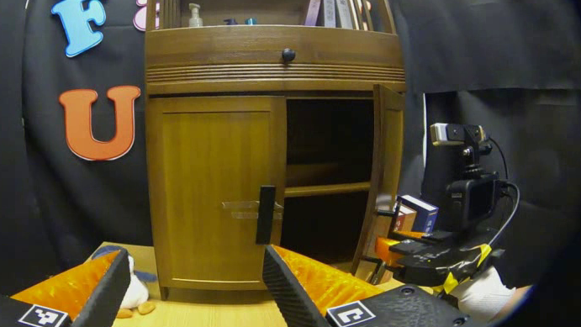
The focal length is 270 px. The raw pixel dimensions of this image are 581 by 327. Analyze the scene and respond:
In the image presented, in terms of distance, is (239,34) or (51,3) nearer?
(239,34)

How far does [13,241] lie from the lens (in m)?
0.48

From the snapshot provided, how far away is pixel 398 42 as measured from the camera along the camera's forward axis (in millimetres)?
504

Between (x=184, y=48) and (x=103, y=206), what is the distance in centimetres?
72.6

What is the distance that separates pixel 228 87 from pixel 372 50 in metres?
0.31

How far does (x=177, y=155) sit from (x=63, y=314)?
0.43 metres

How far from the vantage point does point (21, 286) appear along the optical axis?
473 millimetres

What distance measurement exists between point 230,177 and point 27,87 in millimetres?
829

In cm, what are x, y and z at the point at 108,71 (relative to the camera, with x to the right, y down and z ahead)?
(-59.4, -35.3, 69.5)

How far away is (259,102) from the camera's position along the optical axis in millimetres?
474

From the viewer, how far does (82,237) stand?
76.3 cm

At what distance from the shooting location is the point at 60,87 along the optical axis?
629mm

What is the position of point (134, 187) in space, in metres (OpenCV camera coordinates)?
(-0.525, 0.108, 0.805)

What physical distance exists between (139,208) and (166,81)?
2.050 feet

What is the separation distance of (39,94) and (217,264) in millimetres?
850

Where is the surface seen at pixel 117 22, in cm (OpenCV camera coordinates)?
(-56.7, -56.5, 66.7)

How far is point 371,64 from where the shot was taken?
1.665 ft

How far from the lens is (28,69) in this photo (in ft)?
1.75

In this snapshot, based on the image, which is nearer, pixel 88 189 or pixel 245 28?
pixel 245 28

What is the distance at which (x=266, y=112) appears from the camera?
0.48 m

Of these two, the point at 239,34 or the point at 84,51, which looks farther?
the point at 84,51
